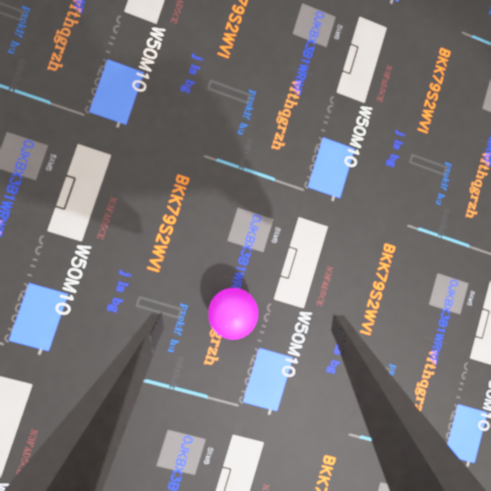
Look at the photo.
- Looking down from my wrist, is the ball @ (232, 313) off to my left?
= Yes.
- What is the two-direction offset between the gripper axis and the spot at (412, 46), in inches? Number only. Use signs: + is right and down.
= (6.2, -7.1)
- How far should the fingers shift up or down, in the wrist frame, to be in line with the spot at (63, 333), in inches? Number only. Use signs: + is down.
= 2.1
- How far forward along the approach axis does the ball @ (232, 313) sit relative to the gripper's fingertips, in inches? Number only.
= 1.5
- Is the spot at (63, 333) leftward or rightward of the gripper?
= left
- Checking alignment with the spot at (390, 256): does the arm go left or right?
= right
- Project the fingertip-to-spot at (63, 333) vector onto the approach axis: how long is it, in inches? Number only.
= 2.1
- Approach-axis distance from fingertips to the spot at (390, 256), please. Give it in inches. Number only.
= 4.2
